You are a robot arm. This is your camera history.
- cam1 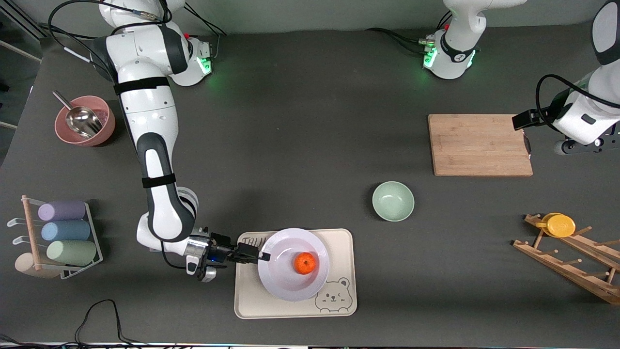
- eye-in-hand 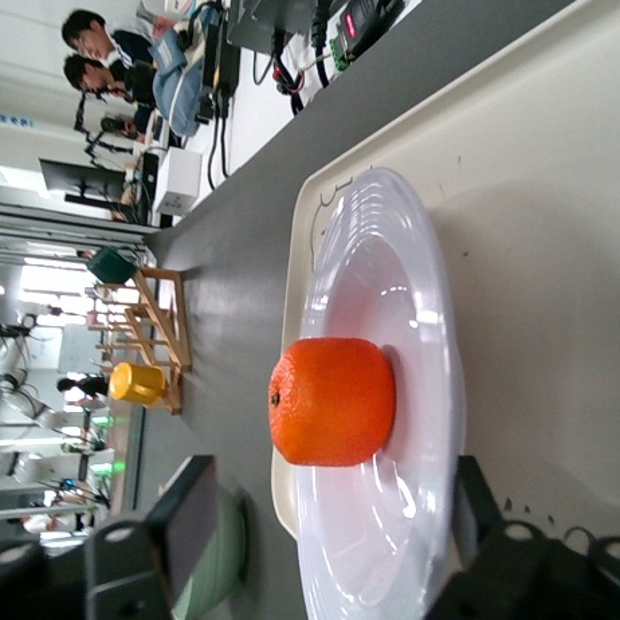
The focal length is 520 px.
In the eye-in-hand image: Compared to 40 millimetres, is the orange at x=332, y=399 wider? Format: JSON {"estimate": true}
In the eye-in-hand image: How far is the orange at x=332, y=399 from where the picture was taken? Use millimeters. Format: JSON {"estimate_mm": 234}
